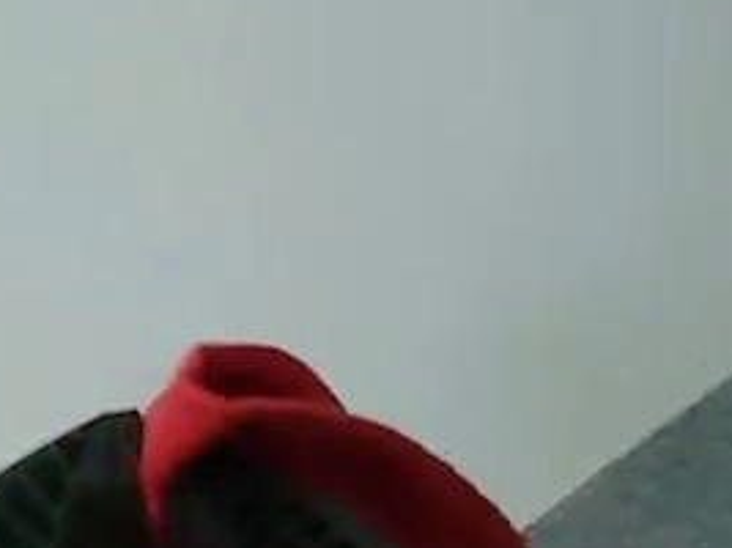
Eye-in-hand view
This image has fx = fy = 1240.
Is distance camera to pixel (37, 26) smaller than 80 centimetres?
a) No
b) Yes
b) Yes
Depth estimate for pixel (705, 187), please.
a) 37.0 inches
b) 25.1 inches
b) 25.1 inches
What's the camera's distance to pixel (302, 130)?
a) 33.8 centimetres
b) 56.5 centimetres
b) 56.5 centimetres
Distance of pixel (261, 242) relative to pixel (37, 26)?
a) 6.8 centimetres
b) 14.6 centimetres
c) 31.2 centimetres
b) 14.6 centimetres
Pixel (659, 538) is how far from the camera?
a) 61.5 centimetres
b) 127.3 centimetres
a) 61.5 centimetres
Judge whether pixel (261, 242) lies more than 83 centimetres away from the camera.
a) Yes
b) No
b) No
